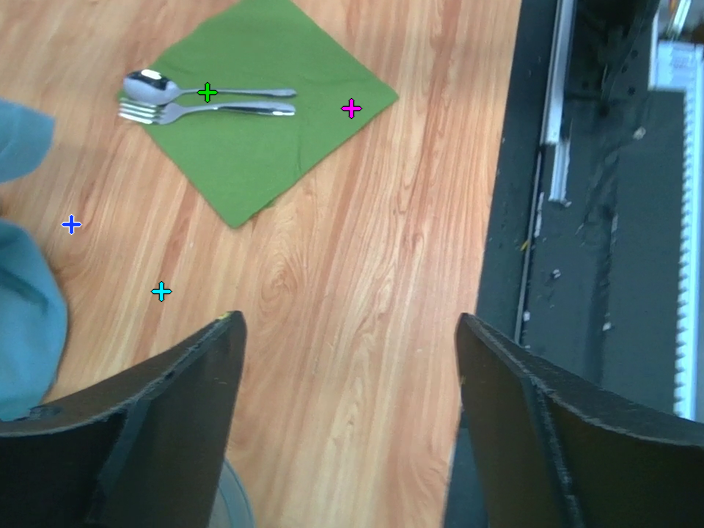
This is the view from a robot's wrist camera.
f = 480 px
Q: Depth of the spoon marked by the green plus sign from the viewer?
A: approximately 46.2 cm
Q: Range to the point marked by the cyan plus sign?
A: approximately 41.1 cm
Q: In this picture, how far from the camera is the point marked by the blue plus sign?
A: approximately 43.6 cm
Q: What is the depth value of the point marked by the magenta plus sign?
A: approximately 44.6 cm
